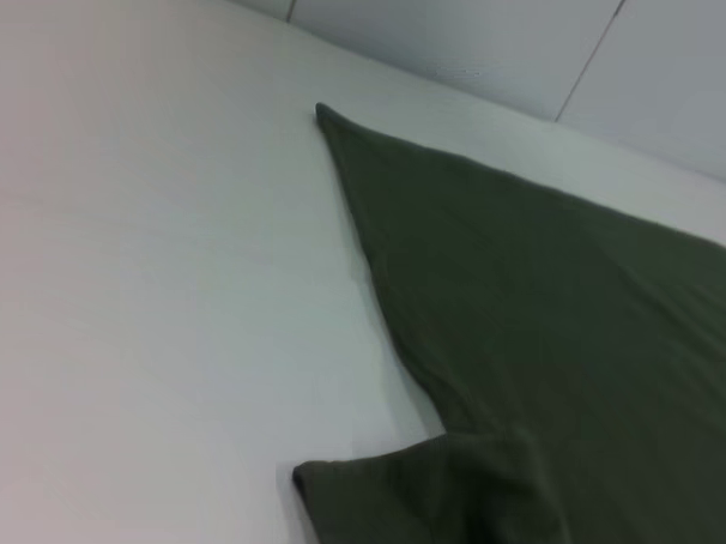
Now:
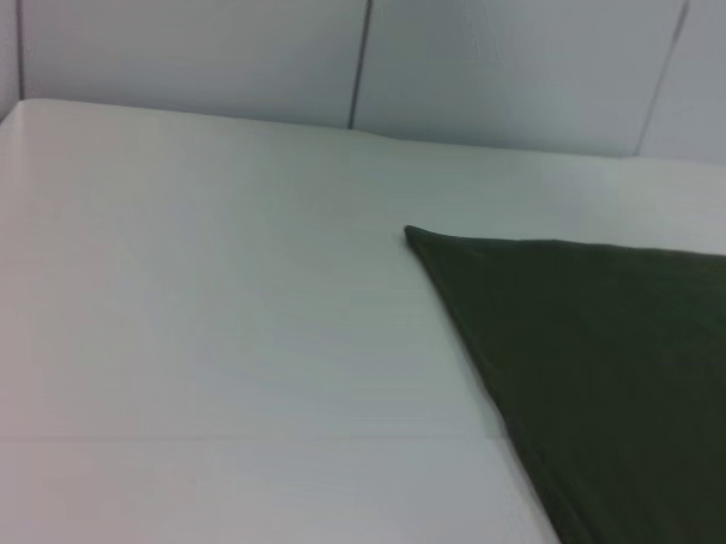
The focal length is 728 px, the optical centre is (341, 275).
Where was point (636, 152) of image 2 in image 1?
[557, 117]
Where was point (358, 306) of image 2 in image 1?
[251, 152]
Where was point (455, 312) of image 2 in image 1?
[349, 182]
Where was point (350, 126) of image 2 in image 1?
[287, 19]
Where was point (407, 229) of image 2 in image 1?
[319, 106]
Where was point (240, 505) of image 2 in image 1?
[73, 265]
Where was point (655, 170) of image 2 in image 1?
[571, 136]
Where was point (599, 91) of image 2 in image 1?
[536, 46]
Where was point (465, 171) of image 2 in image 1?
[391, 87]
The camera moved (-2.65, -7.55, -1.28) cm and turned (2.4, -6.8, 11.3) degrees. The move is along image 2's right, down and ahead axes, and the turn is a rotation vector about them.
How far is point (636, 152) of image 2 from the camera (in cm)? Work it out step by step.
Match in image 1: (557, 117)
Lens distortion: small
Corrected for the turn = (557, 117) rotated by (-2.4, 6.8, -11.3) degrees = (618, 94)
Shift in y = 94 − 152 = -58 px
Pixels from centre = 94 − 275 = -181 px
Depth = (focal length × move down − pixels from centre × move ahead) / shift = (728 × (-7.55) − (-181) × (-1.28)) / (-58) = (-5496.4 − 231.68) / (-58) = -5728.08 / (-58) = 98.8 cm
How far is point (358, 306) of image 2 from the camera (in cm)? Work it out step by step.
Match in image 1: (251, 152)
Lens distortion: small
Corrected for the turn = (251, 152) rotated by (-2.4, 6.8, -11.3) degrees = (319, 195)
Shift in y = 195 − 306 = -111 px
Pixels from centre = 195 − 275 = -80 px
Depth = (focal length × move down − pixels from centre × move ahead) / shift = (728 × (-7.55) − (-80) × (-1.28)) / (-111) = (-5496.4 − 102.4) / (-111) = -5598.8 / (-111) = 50.4 cm
